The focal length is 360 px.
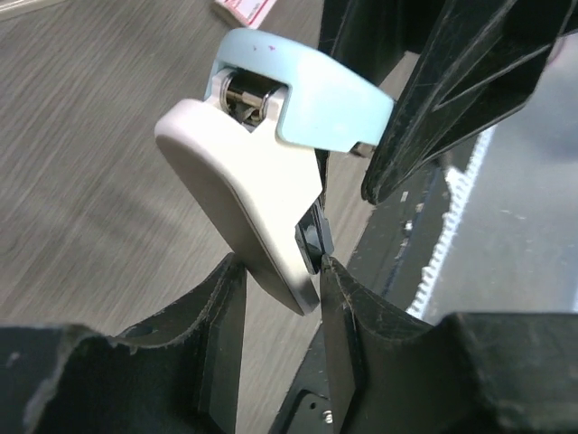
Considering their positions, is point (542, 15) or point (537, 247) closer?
point (542, 15)

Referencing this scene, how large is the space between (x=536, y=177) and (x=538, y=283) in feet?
0.54

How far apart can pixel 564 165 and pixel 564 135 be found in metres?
0.05

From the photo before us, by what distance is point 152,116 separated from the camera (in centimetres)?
27.1

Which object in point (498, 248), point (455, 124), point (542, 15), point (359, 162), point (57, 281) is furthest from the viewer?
point (498, 248)

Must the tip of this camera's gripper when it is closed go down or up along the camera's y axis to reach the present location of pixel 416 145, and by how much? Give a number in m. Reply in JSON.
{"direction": "up", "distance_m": 0.044}

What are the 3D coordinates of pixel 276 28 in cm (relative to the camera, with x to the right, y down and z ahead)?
(-1.2, -17.6, 32.6)

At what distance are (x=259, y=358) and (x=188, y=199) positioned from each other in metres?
0.15

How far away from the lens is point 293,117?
8.1 cm

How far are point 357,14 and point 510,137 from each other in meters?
0.49

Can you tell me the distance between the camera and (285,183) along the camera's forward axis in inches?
3.43

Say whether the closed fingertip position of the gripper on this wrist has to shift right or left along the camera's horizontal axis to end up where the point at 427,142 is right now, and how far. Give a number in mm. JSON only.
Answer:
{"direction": "right", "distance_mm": 54}

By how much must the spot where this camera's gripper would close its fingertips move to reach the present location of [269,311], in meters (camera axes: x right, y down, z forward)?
(-0.015, 0.065, 0.169)

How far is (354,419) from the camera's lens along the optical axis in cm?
7.8

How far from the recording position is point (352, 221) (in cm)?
36.6

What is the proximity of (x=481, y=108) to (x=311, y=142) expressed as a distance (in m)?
0.09

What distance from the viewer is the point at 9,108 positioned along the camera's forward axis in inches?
8.95

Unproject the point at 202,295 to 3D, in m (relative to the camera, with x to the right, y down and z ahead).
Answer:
(-0.024, 0.021, 0.098)

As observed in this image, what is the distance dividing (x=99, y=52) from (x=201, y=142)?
24.0cm

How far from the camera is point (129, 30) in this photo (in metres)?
0.26

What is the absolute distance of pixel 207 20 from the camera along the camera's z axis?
0.29 metres

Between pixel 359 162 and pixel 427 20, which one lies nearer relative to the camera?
pixel 427 20

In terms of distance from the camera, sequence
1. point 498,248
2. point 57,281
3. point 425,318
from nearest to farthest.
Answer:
1. point 57,281
2. point 425,318
3. point 498,248

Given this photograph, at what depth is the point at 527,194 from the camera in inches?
20.97

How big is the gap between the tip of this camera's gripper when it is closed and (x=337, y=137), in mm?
68

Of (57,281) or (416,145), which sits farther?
(57,281)

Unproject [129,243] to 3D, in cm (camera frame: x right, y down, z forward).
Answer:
(-11.9, 1.8, 26.2)
